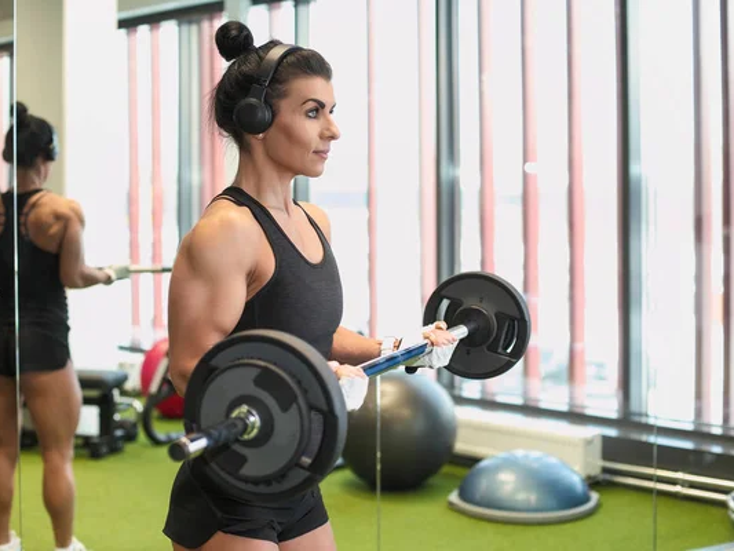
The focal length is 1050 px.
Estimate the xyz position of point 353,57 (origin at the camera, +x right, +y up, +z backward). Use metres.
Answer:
(-0.04, 0.70, -3.34)

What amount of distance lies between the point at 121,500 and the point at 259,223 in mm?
1468

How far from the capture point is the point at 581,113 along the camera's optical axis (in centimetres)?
450

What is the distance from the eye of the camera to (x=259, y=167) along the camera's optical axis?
70.0 inches

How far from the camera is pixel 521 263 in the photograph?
4.65 m

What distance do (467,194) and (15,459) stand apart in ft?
7.99

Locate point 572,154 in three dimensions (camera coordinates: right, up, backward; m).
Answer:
(0.90, 0.53, -4.58)

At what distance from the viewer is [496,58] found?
4.58 meters

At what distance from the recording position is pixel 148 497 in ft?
9.37

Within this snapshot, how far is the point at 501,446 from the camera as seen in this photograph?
426 cm

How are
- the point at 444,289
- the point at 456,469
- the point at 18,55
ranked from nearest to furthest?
the point at 444,289
the point at 18,55
the point at 456,469

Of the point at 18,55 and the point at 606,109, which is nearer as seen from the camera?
the point at 18,55

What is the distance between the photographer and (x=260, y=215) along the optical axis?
1.71 metres

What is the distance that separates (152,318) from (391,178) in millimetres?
1659

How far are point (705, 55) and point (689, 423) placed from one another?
4.38 ft

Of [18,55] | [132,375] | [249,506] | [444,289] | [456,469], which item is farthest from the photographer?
[456,469]

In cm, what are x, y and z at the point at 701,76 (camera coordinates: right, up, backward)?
(124, 74, -387)

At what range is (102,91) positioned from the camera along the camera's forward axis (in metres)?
2.70

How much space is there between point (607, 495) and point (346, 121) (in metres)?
1.64

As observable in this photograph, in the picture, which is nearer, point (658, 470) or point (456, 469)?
point (658, 470)

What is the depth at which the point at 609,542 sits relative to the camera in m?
3.50

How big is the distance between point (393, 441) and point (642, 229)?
4.75ft

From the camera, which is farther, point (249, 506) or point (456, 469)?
point (456, 469)
